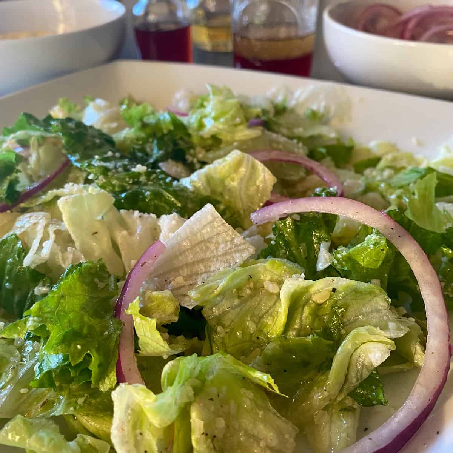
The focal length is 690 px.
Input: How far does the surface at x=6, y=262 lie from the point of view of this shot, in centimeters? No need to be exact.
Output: approx. 23 centimeters
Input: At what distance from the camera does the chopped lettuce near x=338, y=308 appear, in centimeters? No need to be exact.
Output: approx. 20 centimeters
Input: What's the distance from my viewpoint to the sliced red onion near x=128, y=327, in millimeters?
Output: approx. 197 millimeters
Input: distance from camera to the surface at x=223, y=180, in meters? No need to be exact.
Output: approx. 0.25 meters
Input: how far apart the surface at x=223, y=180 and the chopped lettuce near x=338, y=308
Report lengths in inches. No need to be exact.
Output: approx. 3 inches
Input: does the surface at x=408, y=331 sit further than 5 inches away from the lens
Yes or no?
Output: yes
